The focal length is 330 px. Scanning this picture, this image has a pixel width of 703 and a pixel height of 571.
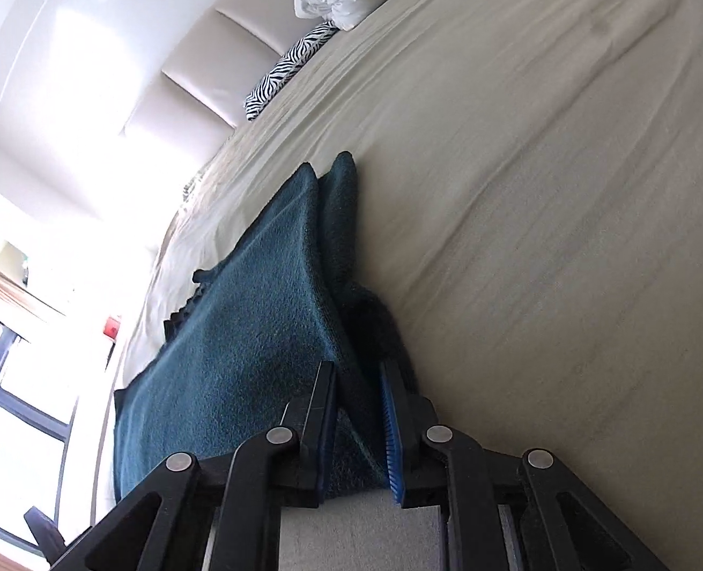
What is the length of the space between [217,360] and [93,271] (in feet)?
7.573

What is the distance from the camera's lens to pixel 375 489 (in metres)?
0.112

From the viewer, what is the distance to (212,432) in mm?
182

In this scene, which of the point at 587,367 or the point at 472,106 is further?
the point at 472,106

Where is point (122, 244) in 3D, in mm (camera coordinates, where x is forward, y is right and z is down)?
(2012, -1682, -300)

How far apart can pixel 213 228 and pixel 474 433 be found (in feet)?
1.865

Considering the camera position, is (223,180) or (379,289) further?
(223,180)

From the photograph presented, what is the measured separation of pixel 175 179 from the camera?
6.057ft

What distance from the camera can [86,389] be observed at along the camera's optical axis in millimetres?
1843

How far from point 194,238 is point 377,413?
725 mm

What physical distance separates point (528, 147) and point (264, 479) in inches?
6.63

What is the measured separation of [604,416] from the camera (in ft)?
0.225

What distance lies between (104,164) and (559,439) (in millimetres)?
2542

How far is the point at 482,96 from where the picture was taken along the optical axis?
0.182m

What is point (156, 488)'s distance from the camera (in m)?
0.054

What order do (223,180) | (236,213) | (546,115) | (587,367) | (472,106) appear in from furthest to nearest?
1. (223,180)
2. (236,213)
3. (472,106)
4. (546,115)
5. (587,367)

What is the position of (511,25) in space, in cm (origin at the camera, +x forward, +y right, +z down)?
(20.0, 13.9, -23.0)

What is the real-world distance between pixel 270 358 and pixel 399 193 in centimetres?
12.2

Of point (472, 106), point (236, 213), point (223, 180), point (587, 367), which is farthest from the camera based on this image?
point (223, 180)

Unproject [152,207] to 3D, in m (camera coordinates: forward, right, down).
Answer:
(1.987, -1.394, -0.544)

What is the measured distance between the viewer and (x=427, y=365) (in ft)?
0.410

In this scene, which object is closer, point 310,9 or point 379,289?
point 379,289

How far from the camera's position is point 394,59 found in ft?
1.146
